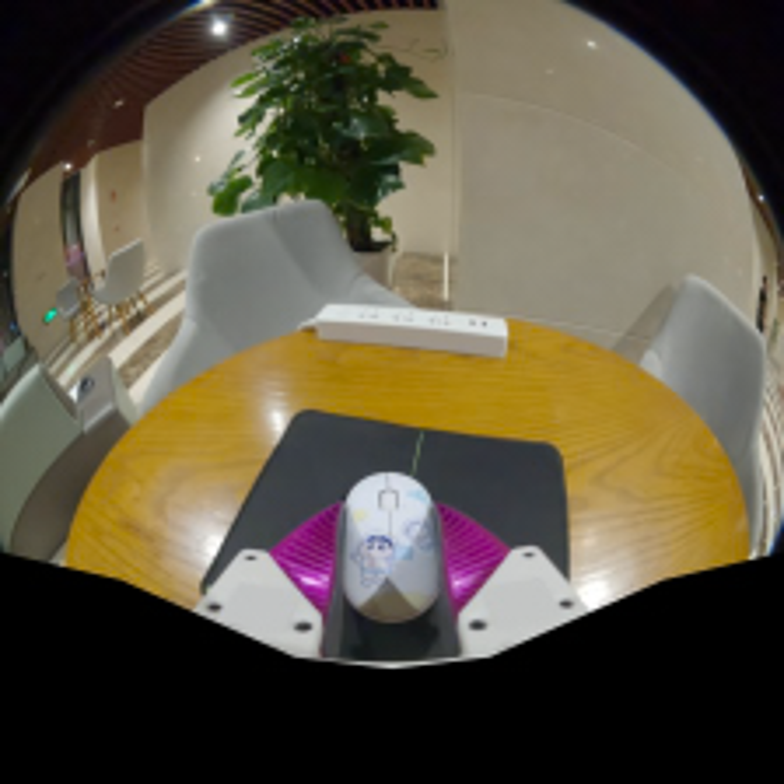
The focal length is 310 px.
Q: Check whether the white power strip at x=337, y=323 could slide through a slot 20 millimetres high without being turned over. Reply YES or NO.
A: NO
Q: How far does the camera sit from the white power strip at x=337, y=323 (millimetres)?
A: Close to 367 millimetres.
